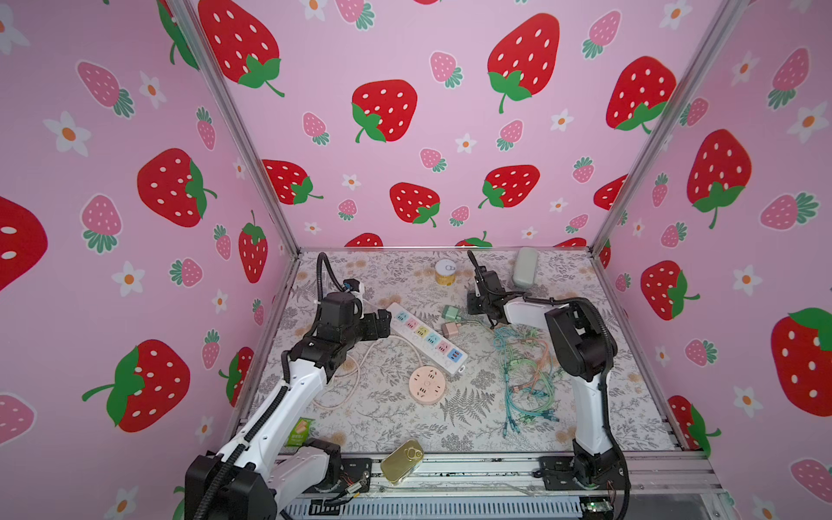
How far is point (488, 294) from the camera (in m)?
0.849
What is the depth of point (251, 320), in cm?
101.7
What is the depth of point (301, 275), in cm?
116.0
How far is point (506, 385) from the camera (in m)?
0.902
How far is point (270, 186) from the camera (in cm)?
104.8
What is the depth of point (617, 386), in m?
0.897
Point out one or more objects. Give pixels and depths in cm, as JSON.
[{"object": "round pink power socket", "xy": [427, 385], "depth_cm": 87.3}, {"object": "pale green glasses case", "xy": [525, 263], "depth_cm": 116.2}]
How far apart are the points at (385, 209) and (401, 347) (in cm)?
49.8
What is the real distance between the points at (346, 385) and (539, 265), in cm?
79.6
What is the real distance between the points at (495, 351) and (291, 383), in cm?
62.9
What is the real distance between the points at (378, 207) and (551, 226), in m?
0.653
